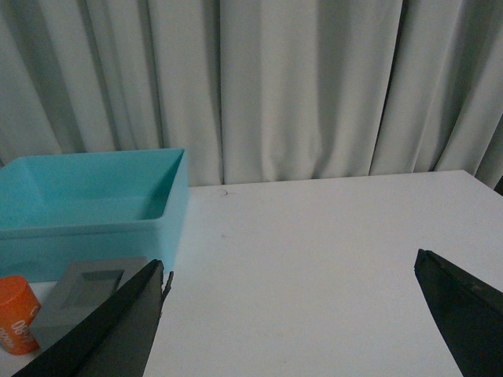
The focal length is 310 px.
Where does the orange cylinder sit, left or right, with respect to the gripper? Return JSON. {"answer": "left"}
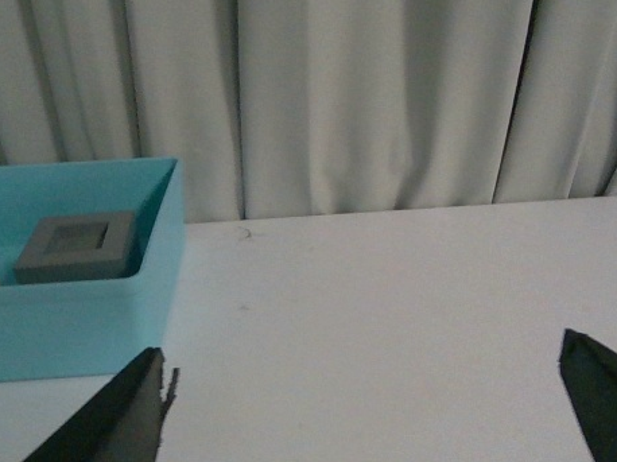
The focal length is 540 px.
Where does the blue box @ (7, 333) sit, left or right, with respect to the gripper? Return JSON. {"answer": "left"}
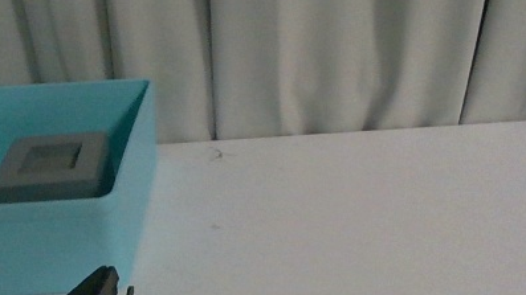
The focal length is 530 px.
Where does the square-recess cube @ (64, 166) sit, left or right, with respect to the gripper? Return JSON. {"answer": "left"}
